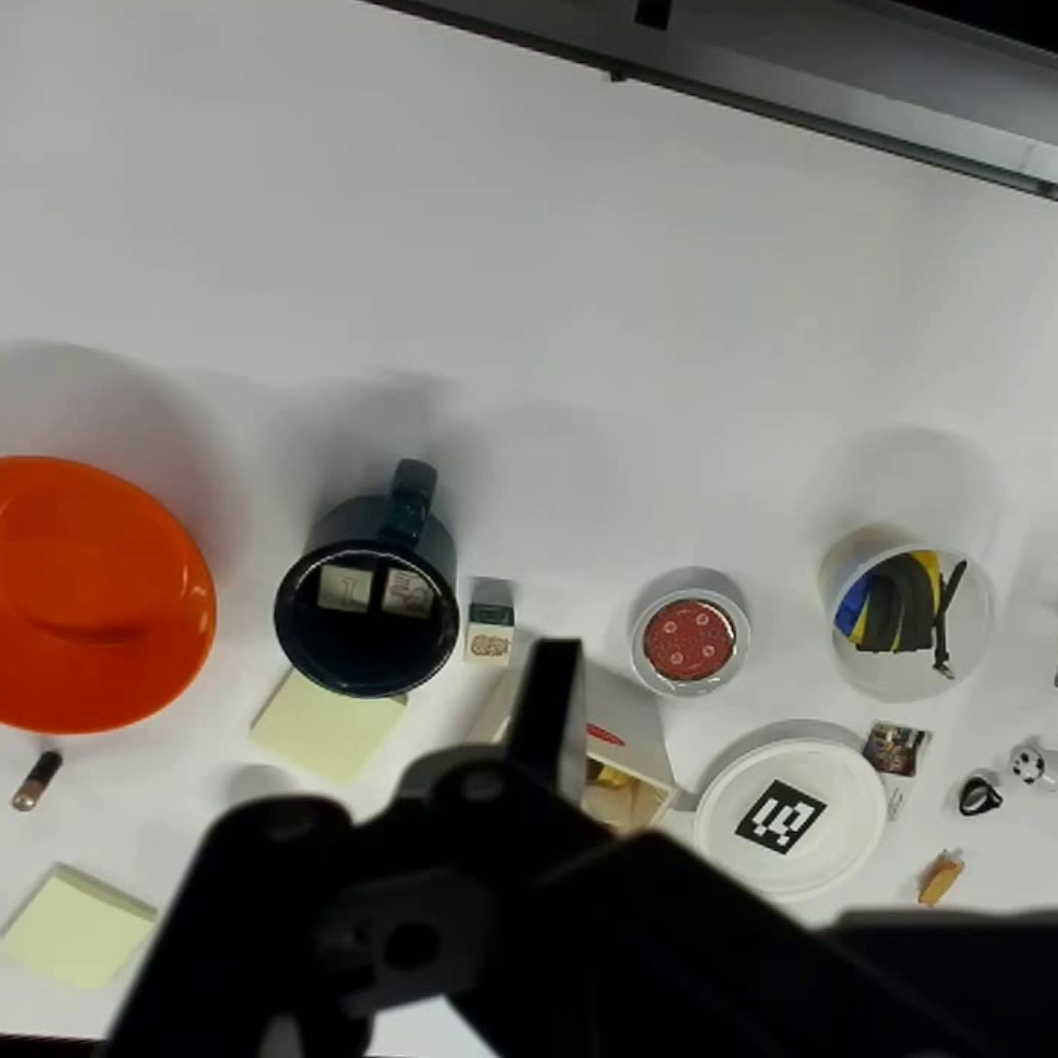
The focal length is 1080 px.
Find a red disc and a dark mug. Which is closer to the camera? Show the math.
Red disc: at (688, 629), depth ≈ 75.4 cm
Dark mug: at (368, 597), depth ≈ 67.7 cm
Comparison: 67.7 < 75.4
Answer: dark mug
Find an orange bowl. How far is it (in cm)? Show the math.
Pixel: (49, 589)
Edge pixels: (47, 457), (47, 733)
Span in the image = 733 - 457 = 276 px
Actual span ≈ 16.5 cm
Depth = focal length · actual span / span in the image = 1080 · 16.5 / 276 = 64.6 cm
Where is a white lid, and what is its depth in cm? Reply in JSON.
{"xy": [792, 805], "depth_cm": 83.3}
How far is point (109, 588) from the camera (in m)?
0.674
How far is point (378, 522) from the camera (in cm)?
63.9
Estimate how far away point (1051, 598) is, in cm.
79.8
